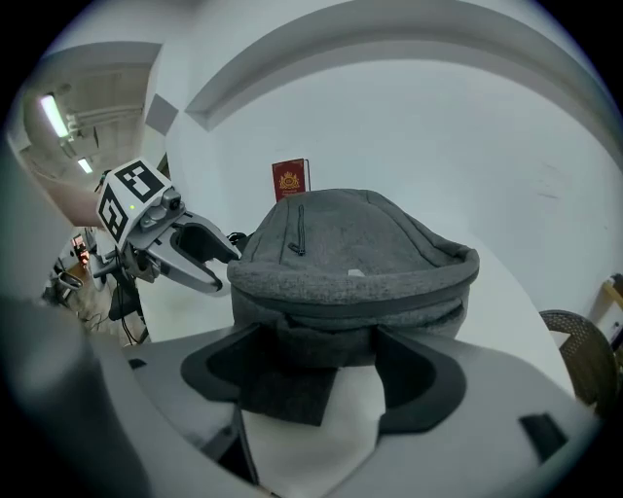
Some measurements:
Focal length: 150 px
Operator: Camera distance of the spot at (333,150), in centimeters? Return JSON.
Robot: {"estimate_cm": 46.4}
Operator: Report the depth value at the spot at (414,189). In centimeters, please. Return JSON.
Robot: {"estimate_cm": 40.2}
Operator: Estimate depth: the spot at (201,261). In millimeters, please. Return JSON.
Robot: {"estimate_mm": 211}
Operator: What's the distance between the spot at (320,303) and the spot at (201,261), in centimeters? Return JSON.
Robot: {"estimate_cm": 23.4}
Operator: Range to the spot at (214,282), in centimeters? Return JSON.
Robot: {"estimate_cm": 15.7}
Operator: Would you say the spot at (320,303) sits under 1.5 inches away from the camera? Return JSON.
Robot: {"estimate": false}
